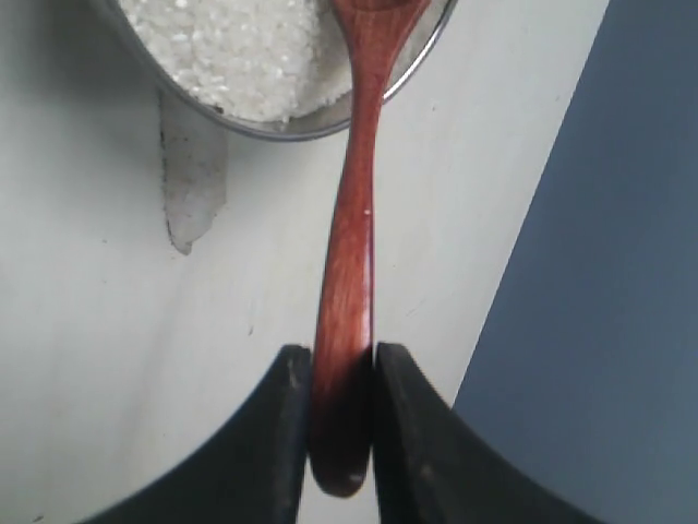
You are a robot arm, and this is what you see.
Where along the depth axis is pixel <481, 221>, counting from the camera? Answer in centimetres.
44.3cm.
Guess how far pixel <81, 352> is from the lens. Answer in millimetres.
233mm.
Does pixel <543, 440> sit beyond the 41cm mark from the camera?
Yes.
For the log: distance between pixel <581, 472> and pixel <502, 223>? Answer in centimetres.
24.9cm.
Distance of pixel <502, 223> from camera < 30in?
Yes.
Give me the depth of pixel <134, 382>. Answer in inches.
10.3in.
